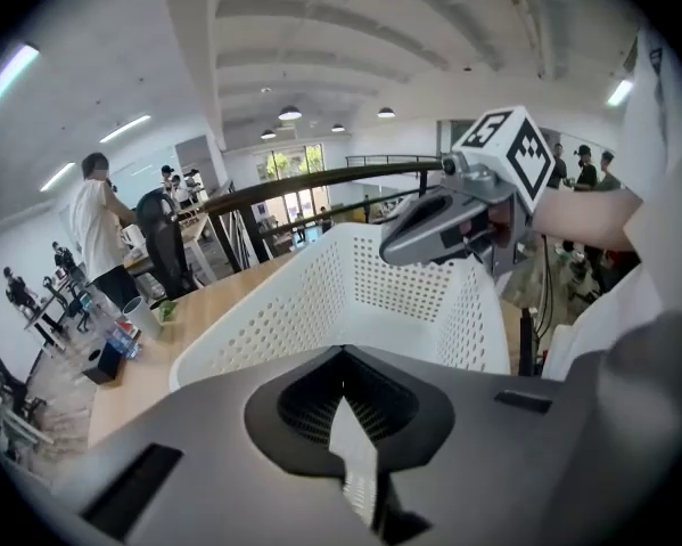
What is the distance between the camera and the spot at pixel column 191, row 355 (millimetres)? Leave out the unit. 135
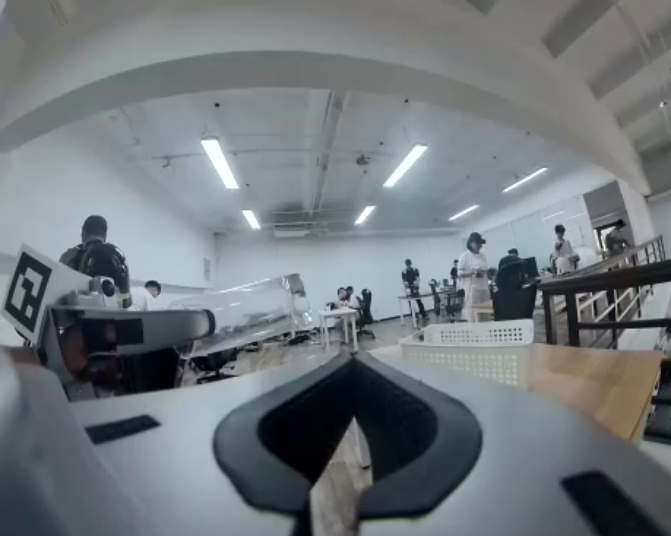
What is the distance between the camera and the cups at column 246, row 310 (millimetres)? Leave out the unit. 200
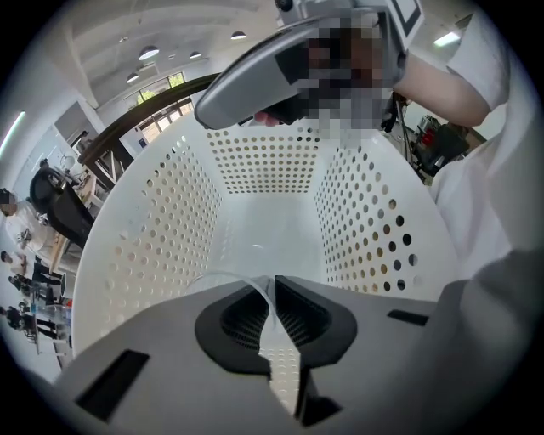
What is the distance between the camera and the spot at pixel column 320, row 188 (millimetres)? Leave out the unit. 272
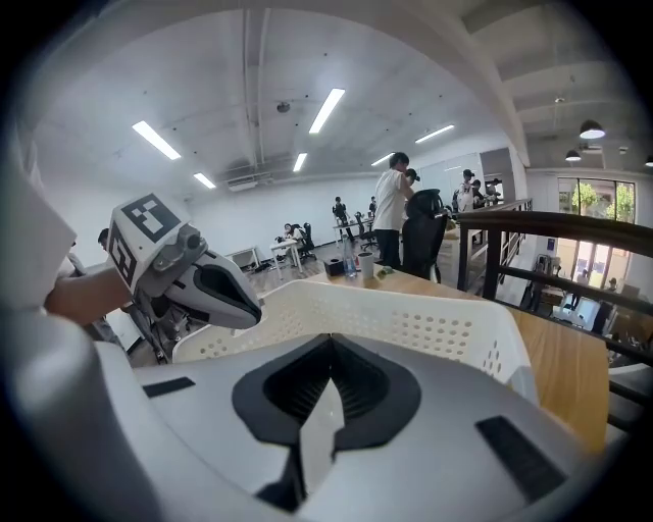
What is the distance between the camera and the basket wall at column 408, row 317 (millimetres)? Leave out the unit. 187
